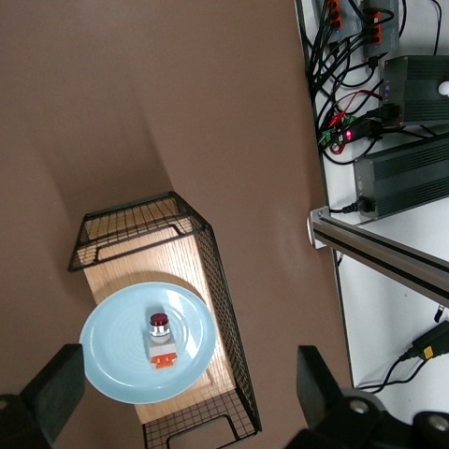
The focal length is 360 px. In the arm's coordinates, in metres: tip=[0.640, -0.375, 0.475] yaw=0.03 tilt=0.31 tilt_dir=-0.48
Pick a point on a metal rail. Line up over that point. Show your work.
Metal rail: at (406, 271)
Going straight down, the gripper lands at: (131, 204)
Gap right in the image ≈ 0.335 m
Gap up in the image ≈ -0.074 m
Image right, in the arm's axes = (cos(yaw), sin(yaw)) = (cos(0.03), sin(0.03)) = (1.000, 0.030)
Image up, in the arm's axes = (-sin(yaw), cos(yaw)) = (-0.030, 1.000)
Move = gap right × image right + gap up × image up = 0.335 × (1.000, 0.030) + (-0.074) × (-0.030, 1.000) = (0.337, -0.064) m
Target = tip + move = (0.640, -0.375) + (0.337, -0.064) = (0.977, -0.439) m
Distance to move = √(0.337² + (-0.064)²) = 0.343 m
Lined up before moving (within 0.02 m)? 0.343 ≥ 0.02, so no
